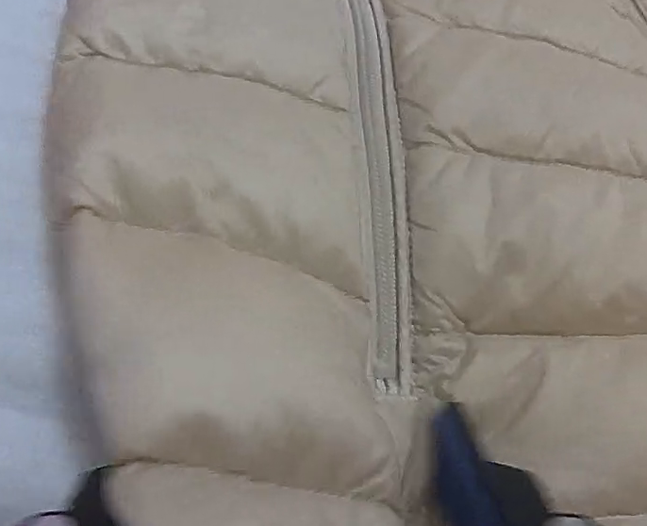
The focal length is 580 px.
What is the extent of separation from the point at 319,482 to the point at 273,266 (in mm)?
46

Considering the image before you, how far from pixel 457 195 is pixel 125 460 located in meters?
0.096

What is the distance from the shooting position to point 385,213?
14.1cm

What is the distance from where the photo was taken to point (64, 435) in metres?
0.114

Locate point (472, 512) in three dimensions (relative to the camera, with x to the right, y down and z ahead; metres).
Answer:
(0.024, 0.039, 0.084)

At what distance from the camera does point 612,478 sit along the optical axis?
13.1 centimetres

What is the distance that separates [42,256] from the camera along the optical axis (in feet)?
0.421

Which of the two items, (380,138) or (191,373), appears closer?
(191,373)

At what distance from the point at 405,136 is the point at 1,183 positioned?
4.11 inches

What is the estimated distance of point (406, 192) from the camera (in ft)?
0.460

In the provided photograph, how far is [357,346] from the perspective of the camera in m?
0.121

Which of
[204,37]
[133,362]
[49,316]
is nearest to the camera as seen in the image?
[133,362]

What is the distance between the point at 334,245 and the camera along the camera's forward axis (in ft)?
0.432

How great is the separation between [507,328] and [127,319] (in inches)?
3.60

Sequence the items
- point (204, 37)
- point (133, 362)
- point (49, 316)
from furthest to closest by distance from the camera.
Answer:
point (204, 37), point (49, 316), point (133, 362)

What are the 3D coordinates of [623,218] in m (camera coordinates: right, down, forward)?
(0.086, -0.013, 0.151)

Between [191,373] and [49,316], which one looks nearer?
[191,373]

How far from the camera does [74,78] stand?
0.438 ft

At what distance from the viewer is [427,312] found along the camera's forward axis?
0.457ft

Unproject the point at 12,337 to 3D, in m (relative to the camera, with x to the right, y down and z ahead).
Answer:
(-0.070, 0.017, 0.118)

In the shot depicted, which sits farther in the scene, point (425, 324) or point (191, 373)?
point (425, 324)

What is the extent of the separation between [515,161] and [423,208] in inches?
1.18
